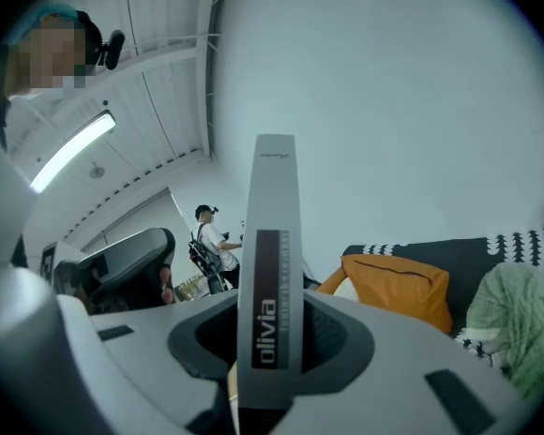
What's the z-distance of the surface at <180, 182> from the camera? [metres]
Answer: The camera is 2.348 meters from the surface at <180, 182>.
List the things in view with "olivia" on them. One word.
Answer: Book
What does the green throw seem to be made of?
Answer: Soft, fluffy fabric
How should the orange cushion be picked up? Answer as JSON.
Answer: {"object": "orange cushion", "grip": "pinch a corner or edge", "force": "gentle", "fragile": false}
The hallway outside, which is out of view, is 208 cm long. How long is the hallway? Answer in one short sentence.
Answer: The hallway is 208 cm long.
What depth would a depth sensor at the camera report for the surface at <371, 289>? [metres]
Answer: Estimated at 0.465 meters.
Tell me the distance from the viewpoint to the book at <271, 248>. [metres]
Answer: I'd say 0.082 meters.
